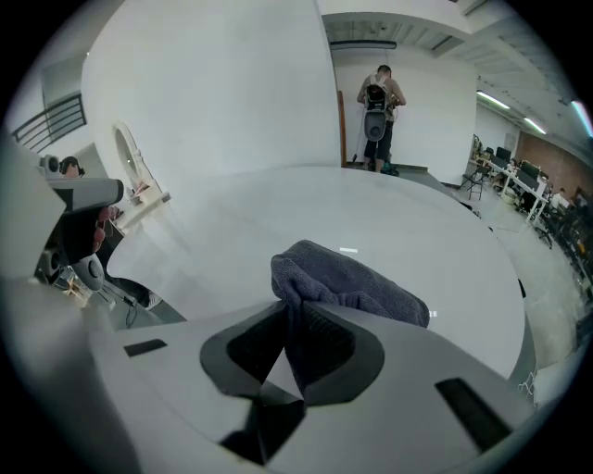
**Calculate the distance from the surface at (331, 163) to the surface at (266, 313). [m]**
0.50m

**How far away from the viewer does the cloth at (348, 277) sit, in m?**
0.12m

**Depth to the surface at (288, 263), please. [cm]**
12cm

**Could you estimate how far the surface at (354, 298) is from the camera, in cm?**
11cm

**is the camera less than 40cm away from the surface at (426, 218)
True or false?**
True

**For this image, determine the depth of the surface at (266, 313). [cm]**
8cm

